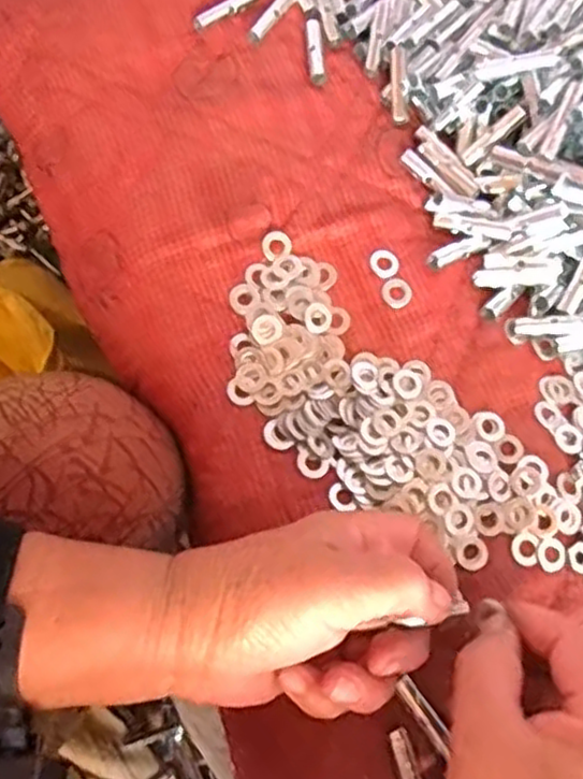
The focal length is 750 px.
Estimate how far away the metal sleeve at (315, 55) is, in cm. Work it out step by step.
Edges: (312, 17), (318, 85)
Actual size ≈ 4.1 cm
Size in pixels = sqrt((318 - 312)^2 + (85 - 17)^2) = 68 px
Distance from the camera = focal length * actual size / size in pixels = 750 * 4.1 / 68 = 45.2 cm
